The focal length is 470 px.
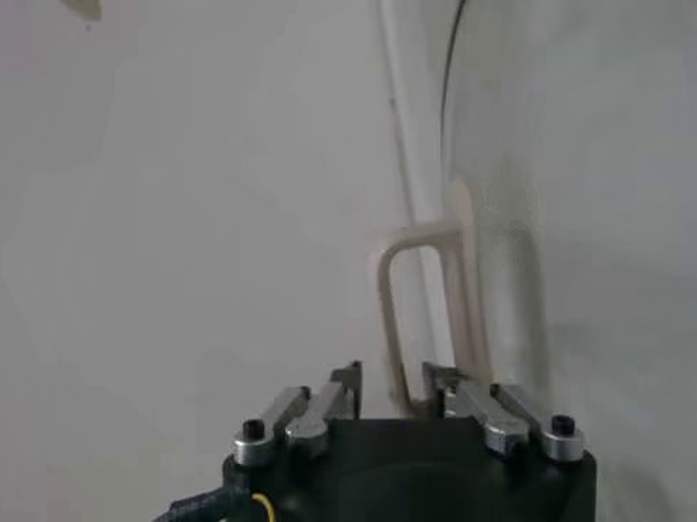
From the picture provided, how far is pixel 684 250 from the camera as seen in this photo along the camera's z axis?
4.29 inches

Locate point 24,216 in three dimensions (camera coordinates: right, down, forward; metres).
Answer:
(-0.363, -0.050, 0.536)

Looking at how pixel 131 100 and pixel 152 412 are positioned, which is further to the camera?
pixel 152 412

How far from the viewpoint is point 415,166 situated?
474 mm

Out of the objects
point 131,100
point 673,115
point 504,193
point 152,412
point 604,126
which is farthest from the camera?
point 152,412

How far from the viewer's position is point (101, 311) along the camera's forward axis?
1.824 feet

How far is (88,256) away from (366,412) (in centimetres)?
37.7

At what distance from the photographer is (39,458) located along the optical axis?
0.579 metres

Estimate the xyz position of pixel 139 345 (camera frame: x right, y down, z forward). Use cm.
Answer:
(-24.8, 10.1, 56.3)

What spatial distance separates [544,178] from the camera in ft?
0.592

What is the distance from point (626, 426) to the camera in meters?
0.151

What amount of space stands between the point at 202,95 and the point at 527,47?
43.1 centimetres

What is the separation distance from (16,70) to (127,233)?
0.667ft

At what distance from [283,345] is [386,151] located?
26.1cm

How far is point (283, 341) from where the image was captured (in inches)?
22.29

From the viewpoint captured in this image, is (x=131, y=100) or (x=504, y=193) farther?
(x=131, y=100)

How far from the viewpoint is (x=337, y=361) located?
571 millimetres
